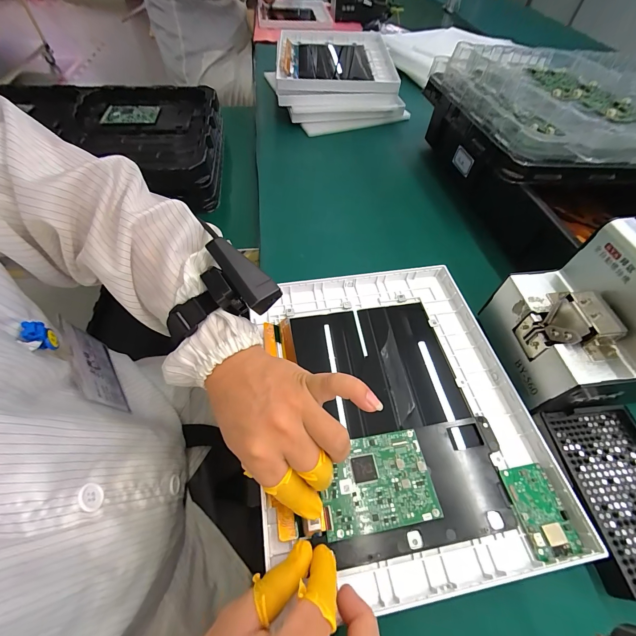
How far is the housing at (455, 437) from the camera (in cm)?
30.2
